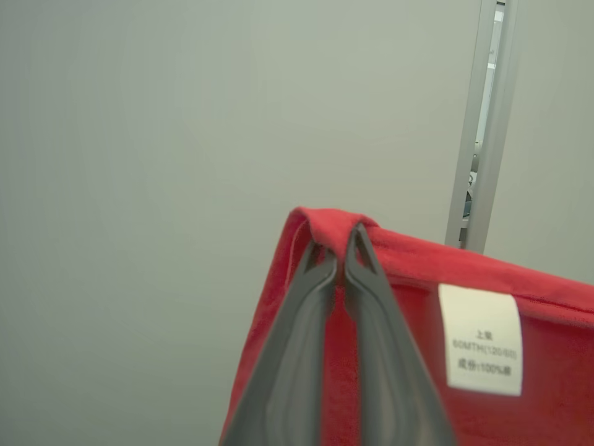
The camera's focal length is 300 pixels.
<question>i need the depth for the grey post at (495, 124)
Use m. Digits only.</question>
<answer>0.559</answer>
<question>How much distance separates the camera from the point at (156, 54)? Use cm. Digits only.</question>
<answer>53.7</answer>
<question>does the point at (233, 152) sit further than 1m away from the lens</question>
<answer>no</answer>
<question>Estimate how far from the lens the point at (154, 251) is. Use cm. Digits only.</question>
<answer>61.4</answer>
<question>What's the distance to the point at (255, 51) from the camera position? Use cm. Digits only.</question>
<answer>53.1</answer>
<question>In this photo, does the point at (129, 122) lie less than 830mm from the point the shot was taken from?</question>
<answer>yes</answer>
